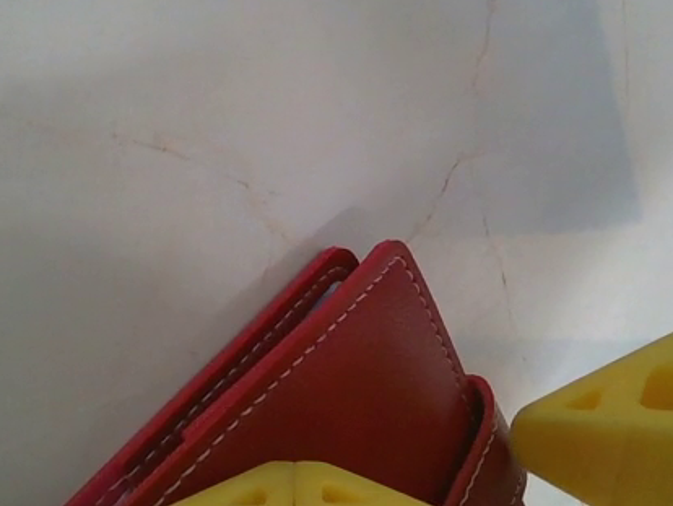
Query: From where this photo was taken, how far away is pixel [478, 505]?
Result: 12.3 cm
Query: Estimate depth: pixel [644, 8].
Result: 28.2 cm
Query: Determine whether pixel [517, 152] is located at a distance greater than 40 cm from the camera. Write 1 for yes and 0 for no.
Result: 0
Query: dist pixel [394, 282] to pixel [264, 253]?
Result: 2.4 cm
Query: Tell me whether pixel [36, 70] is closer to the camera than pixel [264, 253]. Write 1 for yes and 0 for no.
Result: 1
